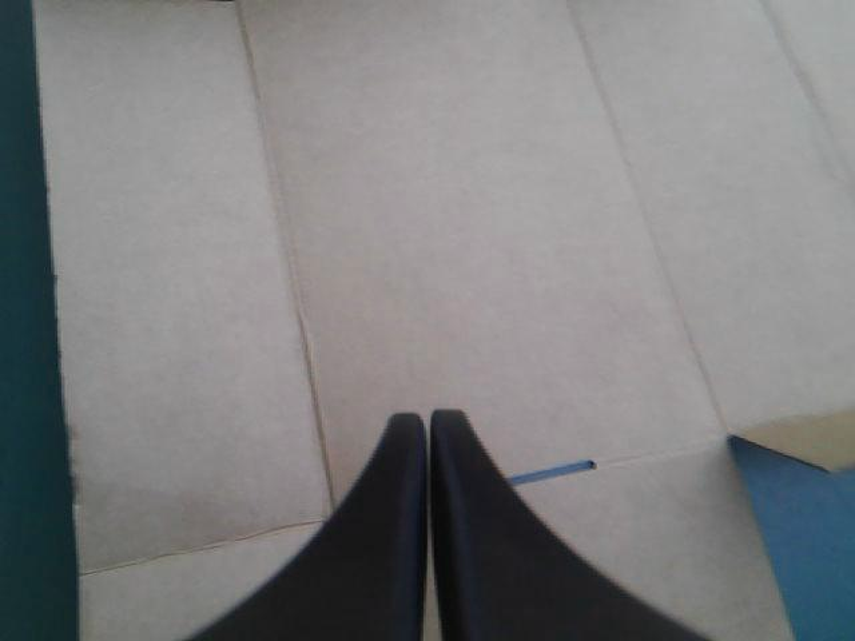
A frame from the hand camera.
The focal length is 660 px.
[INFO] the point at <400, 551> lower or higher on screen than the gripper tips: lower
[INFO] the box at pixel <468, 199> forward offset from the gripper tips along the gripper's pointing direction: 21.5 cm
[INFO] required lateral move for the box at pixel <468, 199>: right
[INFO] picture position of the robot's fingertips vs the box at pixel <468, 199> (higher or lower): lower
